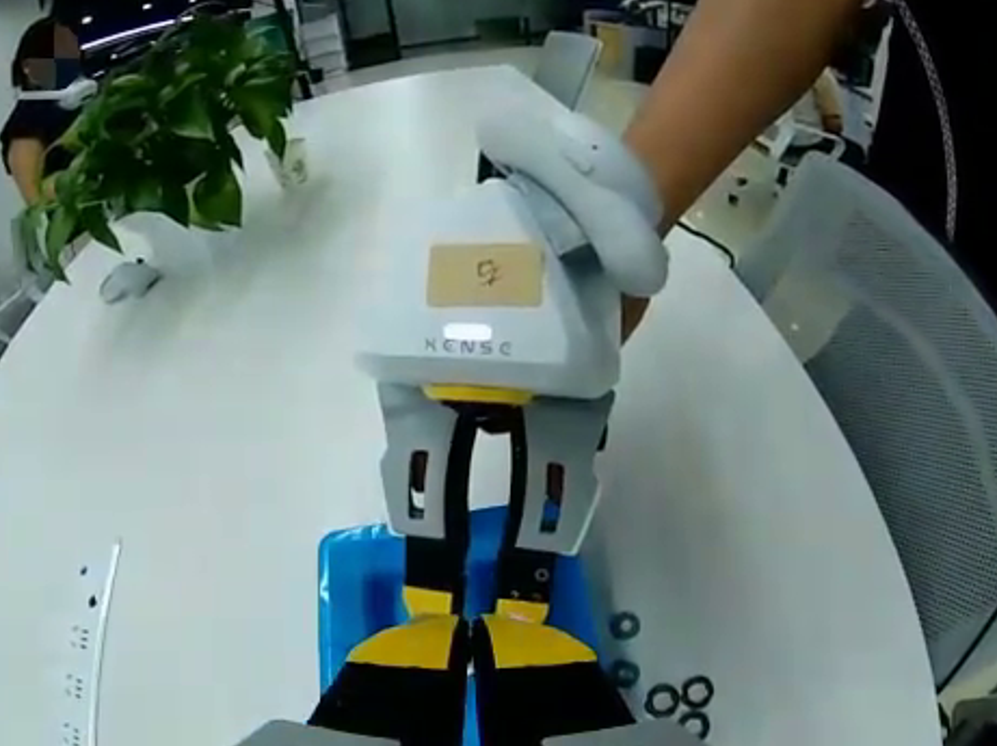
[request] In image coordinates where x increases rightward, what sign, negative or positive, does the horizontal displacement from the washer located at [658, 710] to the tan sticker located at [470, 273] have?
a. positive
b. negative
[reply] b. negative
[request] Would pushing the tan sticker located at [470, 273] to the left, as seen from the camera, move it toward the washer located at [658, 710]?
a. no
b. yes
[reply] a. no
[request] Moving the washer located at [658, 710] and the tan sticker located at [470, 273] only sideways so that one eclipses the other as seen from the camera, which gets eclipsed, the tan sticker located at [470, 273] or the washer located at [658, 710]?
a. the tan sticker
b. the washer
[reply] b. the washer
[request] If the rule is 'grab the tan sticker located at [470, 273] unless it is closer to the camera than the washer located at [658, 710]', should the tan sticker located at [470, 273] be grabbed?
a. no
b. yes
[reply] a. no
